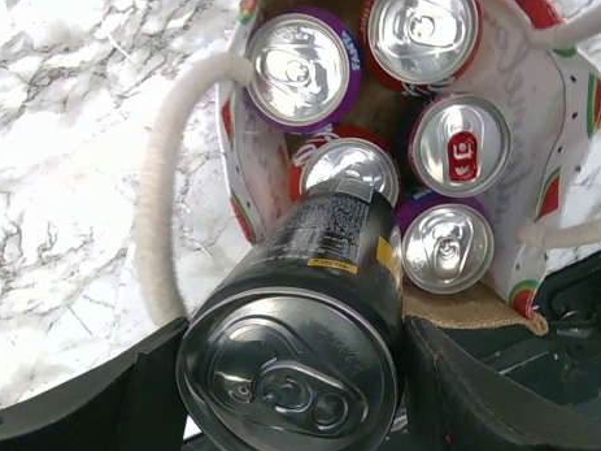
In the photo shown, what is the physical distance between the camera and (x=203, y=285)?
0.414 m

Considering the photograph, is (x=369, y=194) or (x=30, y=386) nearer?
(x=369, y=194)

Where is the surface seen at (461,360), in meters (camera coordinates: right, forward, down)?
(0.033, 0.102, 0.028)

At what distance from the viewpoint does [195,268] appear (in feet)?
1.347

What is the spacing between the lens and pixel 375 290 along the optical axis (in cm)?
13.1

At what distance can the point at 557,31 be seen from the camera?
23.3cm

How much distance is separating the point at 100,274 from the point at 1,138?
0.122 metres

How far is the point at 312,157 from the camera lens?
279 millimetres

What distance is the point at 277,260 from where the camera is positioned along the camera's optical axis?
133 mm

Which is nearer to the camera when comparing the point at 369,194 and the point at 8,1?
the point at 369,194

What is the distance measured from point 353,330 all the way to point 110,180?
325 millimetres

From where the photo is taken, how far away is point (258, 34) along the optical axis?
26.3cm

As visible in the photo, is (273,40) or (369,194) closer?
(369,194)

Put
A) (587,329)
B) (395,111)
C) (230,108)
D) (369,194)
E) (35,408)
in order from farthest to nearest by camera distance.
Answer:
1. (587,329)
2. (395,111)
3. (230,108)
4. (369,194)
5. (35,408)

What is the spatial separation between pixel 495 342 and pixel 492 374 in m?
0.363

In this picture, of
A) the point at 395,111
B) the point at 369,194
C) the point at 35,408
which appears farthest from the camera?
the point at 395,111

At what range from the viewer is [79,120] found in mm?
386

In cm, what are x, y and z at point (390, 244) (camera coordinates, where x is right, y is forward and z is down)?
(3.2, 17.9, 0.7)

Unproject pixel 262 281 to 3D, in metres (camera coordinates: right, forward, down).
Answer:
(-0.009, 0.121, 0.013)

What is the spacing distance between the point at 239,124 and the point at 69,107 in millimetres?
174

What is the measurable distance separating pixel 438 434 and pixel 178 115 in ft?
0.413

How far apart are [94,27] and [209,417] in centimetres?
33.1

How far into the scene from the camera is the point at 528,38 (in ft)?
0.842
